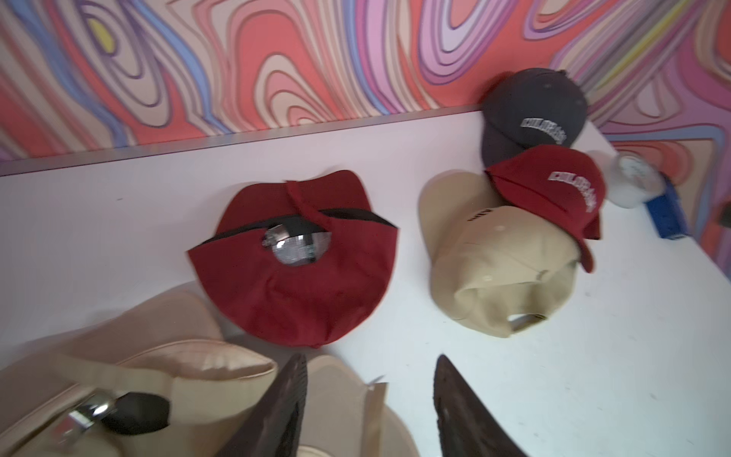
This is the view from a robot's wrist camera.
[request] What's the minimum gripper opening that fits around the beige baseball cap at x=503, y=258? A rough figure will do. Tell me briefly.
[reply] That'd be about 16 cm.
[request] Does the red cap at x=303, y=305 fit in 30 cm of space side to side? Reply YES or NO.
[reply] YES
